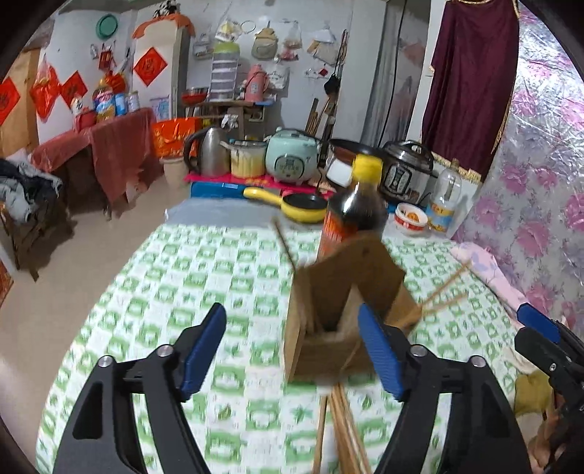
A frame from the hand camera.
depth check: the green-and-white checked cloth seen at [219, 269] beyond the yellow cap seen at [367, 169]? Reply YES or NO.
YES

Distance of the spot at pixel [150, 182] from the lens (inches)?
That's 69.4in.

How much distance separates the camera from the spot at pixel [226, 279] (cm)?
Depth: 41.6cm.

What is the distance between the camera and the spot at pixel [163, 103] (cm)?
Somewhere near 157.0cm.

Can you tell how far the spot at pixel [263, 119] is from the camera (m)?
It's 1.801m away.

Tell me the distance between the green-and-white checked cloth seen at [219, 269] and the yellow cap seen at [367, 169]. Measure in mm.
Roughly 337mm in a straight line.

